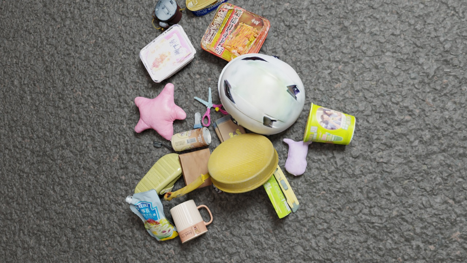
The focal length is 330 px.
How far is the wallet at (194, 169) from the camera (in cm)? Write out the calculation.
Edge pixels: (194, 151), (201, 187)
True size ≈ 11.4 cm
Apparent size = √((201 − 194)² + (187 − 151)²) = 37 px
Distance = focal length × true size / apparent size = 330 × 11.4 / 37 = 101.7 cm
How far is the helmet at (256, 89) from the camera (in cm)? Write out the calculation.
Edge pixels: (218, 93), (305, 93)
True size ≈ 24.1 cm
Apparent size = 305 − 218 = 87 px
Distance = focal length × true size / apparent size = 330 × 24.1 / 87 = 91.4 cm
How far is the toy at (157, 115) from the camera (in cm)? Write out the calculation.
Edge pixels: (168, 83), (168, 140)
True size ≈ 18.7 cm
Apparent size = 140 − 83 = 57 px
Distance = focal length × true size / apparent size = 330 × 18.7 / 57 = 108.3 cm
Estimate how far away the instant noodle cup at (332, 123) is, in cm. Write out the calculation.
Edge pixels: (307, 122), (353, 132)
True size ≈ 13.2 cm
Apparent size = √((353 − 307)² + (132 − 122)²) = 47 px
Distance = focal length × true size / apparent size = 330 × 13.2 / 47 = 92.7 cm
